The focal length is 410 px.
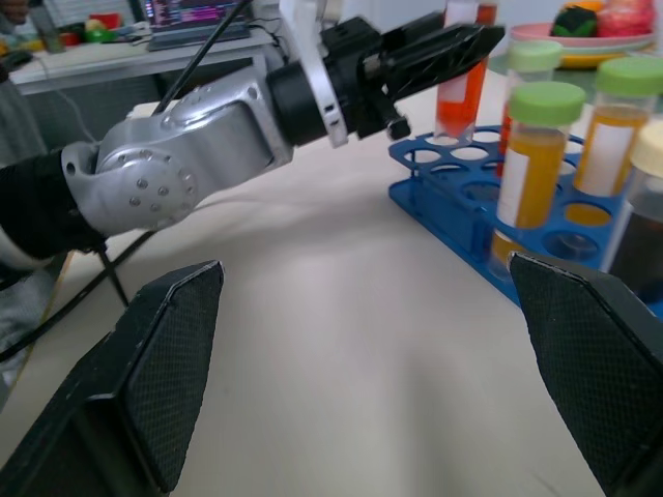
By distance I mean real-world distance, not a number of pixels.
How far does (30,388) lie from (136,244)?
131 millimetres

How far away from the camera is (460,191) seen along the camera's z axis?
28.1 cm

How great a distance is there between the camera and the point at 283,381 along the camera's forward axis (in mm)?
214

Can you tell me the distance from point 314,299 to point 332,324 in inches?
0.93

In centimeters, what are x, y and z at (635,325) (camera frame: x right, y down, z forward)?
(4.8, 1.2, 6.3)

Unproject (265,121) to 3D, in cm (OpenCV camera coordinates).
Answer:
(-3.4, -7.1, 22.8)

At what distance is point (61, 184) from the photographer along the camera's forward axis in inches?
8.55

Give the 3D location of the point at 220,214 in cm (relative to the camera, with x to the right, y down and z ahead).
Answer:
(-9.4, -3.0, 35.9)

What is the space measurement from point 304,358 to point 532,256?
6.18 inches

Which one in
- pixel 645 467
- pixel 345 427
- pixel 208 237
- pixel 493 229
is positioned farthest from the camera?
pixel 208 237

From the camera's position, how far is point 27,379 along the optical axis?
233mm

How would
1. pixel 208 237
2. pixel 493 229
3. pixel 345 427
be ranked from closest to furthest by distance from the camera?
1. pixel 345 427
2. pixel 493 229
3. pixel 208 237

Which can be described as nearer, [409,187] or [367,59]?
[367,59]

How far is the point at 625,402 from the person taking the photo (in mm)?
63

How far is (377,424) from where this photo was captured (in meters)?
0.189

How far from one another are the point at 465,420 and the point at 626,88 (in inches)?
8.01

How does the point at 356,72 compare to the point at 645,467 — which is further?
the point at 356,72

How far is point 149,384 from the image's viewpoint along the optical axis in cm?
6.3

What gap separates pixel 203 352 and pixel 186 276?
1.7 centimetres

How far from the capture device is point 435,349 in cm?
22.1

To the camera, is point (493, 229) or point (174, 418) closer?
point (174, 418)

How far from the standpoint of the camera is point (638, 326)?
6.3 centimetres

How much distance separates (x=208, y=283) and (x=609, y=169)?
26.1cm
